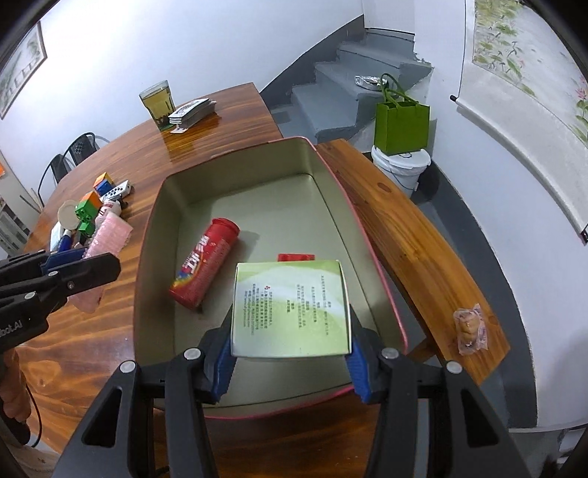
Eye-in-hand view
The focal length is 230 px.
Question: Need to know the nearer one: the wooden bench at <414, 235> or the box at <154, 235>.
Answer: the box

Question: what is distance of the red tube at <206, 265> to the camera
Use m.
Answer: approx. 0.189 m

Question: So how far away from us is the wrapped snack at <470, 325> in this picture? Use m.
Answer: approx. 0.370 m

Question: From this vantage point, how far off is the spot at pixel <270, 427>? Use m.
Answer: approx. 0.129 m

